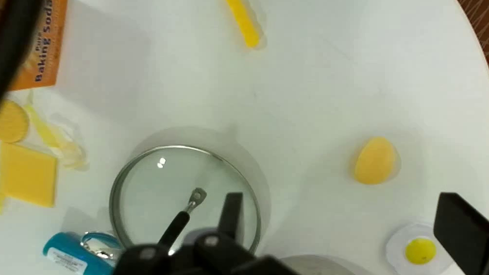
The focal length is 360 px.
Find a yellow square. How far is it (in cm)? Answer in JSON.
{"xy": [28, 175], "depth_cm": 40.7}
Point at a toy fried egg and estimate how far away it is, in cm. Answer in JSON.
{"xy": [419, 252], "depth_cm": 37.8}
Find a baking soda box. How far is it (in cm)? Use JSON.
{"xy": [44, 44], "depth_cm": 33.1}
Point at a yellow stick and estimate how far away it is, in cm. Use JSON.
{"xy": [241, 19], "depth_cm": 32.5}
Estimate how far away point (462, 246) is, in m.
0.14
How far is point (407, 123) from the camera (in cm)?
34.8
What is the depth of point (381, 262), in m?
0.39
